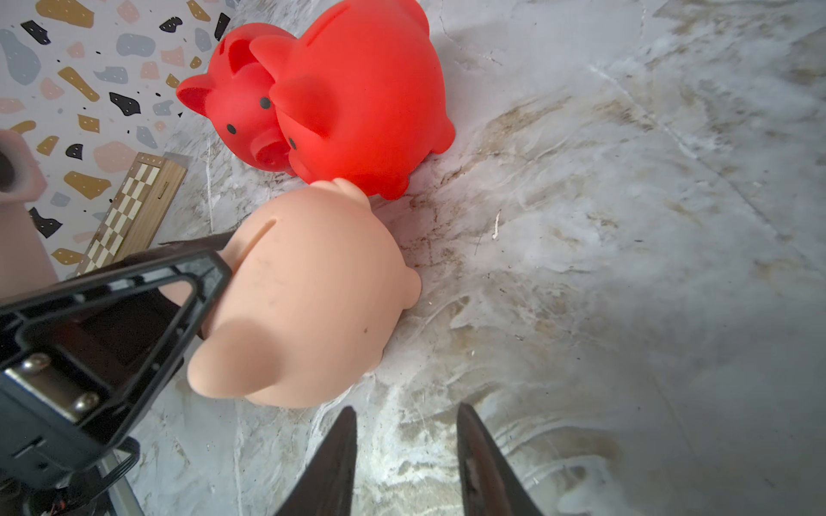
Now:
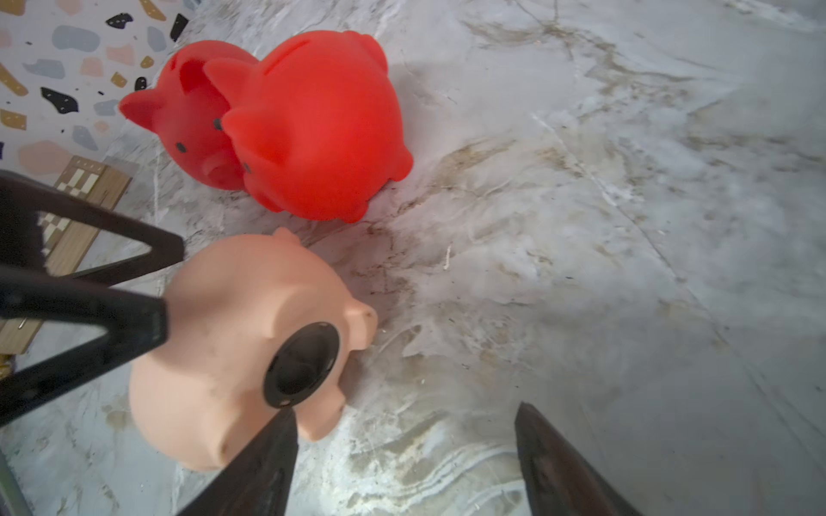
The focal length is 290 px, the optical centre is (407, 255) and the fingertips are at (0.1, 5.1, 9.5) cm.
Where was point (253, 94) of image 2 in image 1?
[296, 66]
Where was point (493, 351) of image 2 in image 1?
[550, 321]
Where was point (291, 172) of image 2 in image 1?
[335, 141]
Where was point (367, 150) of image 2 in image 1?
[410, 114]
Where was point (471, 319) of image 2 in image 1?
[524, 289]
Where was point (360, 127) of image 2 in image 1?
[403, 90]
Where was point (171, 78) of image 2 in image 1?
[220, 61]
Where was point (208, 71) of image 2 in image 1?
[253, 48]
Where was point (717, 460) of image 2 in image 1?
out of view
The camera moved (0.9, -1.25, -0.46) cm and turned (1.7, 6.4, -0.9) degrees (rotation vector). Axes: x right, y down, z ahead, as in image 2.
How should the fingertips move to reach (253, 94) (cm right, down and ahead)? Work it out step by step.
In image 1: (296, 66)
Lens distortion: small
Without the rotation = (296, 66) rotated by (-1.7, -6.4, 0.9) degrees = (263, 67)
Shift in y = 67 - 94 = -27 px
Pixels from centre = 67 - 255 = -188 px
Depth = (focal length * move down - pixels from centre * move ahead) / shift = (290 * (-1.25) - (-188) * (-0.46)) / (-27) = (-362.5 - 86.48) / (-27) = -448.98 / (-27) = 16.6 cm
Right of the camera ≈ -8.8 cm
Down from the camera ≈ -8.6 cm
From the fingertips = (right, down, depth) - fingertips = (-8.8, -8.6, 16.6) - (0.1, 5.1, 9.5) = (-8.9, -13.7, 7.1) cm
Would the fingertips close on that exact spot? no
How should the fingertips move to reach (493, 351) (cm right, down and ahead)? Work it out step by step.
In image 1: (550, 321)
Lens distortion: small, but non-square pixels can throw off triangulation
Estimated depth ≈ 16.9 cm
Right of the camera ≈ 5.1 cm
Down from the camera ≈ 5.2 cm
From the fingertips = (right, down, depth) - fingertips = (5.1, 5.2, 16.9) - (0.1, 5.1, 9.5) = (5.0, 0.1, 7.4) cm
Would the fingertips close on that exact spot? no
